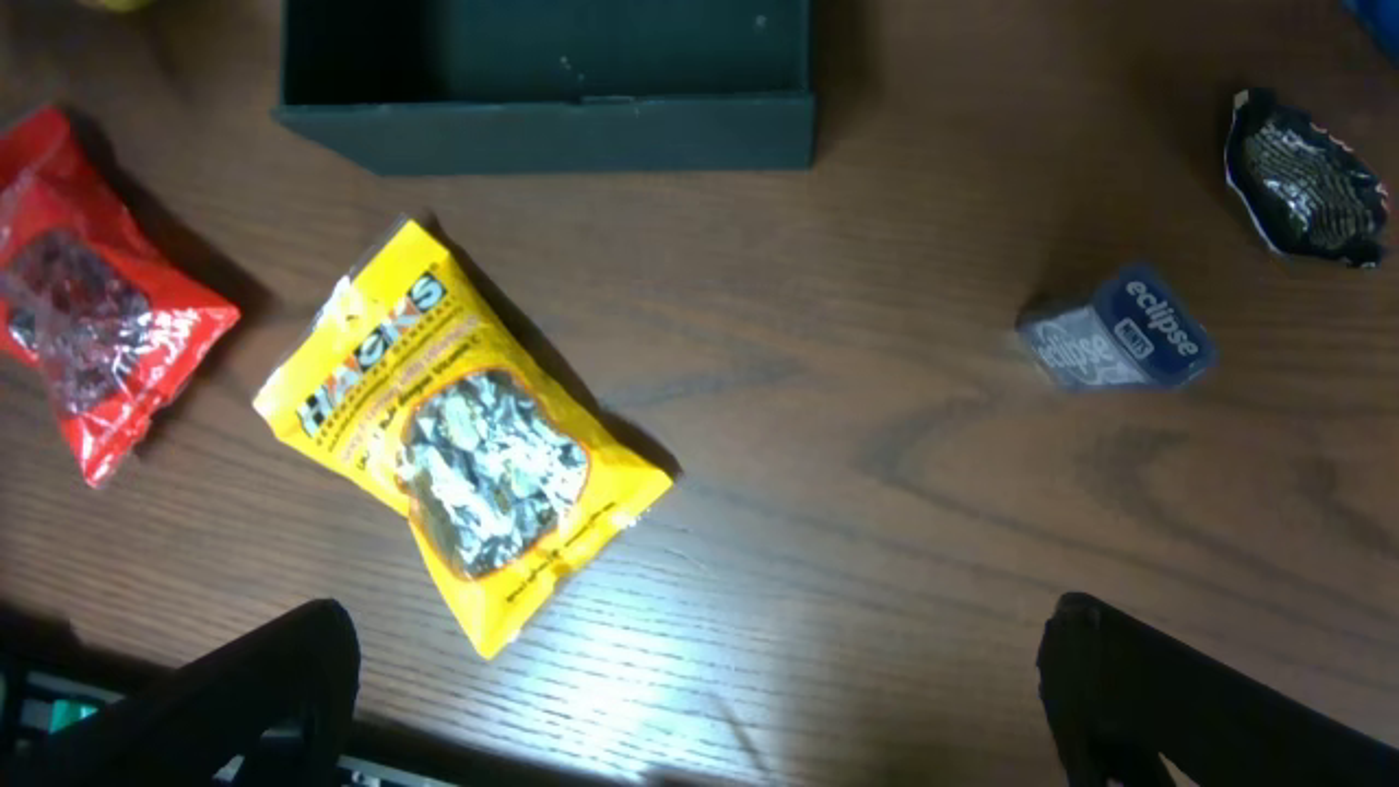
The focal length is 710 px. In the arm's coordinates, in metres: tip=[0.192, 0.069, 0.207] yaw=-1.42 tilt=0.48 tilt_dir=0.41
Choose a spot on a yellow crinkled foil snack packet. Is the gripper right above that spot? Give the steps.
Yellow crinkled foil snack packet: pixel (409, 396)
Going straight down, the gripper lands at: (762, 489)
Gap right in the image ≈ -0.147 m
Gap up in the image ≈ 0.039 m
Image right, in the arm's axes = (cos(yaw), sin(yaw)) = (cos(-1.42), sin(-1.42)) = (0.150, -0.989)
Image up, in the arm's axes = (-sin(yaw), cos(yaw)) = (0.989, 0.150)
Move = gap right · image right + gap up · image up = -0.147 · (0.150, -0.989) + 0.039 · (0.989, 0.150) = (0.017, 0.151) m
New position = tip + move = (0.192, 0.069) + (0.017, 0.151) = (0.209, 0.220) m
Distance to move = √(0.017² + 0.151²) = 0.152 m
Lined up (within 0.02 m)? 0.152 ≥ 0.02, so no
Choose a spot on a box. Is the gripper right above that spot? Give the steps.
Box: pixel (433, 86)
Going straight down, the gripper lands at: (762, 489)
Gap right in the image ≈ -0.153 m
Gap up in the image ≈ 0.184 m
Image right, in the arm's axes = (cos(yaw), sin(yaw)) = (cos(-1.42), sin(-1.42)) = (0.150, -0.989)
Image up, in the arm's axes = (-sin(yaw), cos(yaw)) = (0.989, 0.150)
Move = gap right · image right + gap up · image up = -0.153 · (0.150, -0.989) + 0.184 · (0.989, 0.150) = (0.159, 0.179) m
New position = tip + move = (0.192, 0.069) + (0.159, 0.179) = (0.351, 0.248) m
Distance to move = √(0.159² + 0.179²) = 0.239 m
Lined up (within 0.02 m)? 0.239 ≥ 0.02, so no
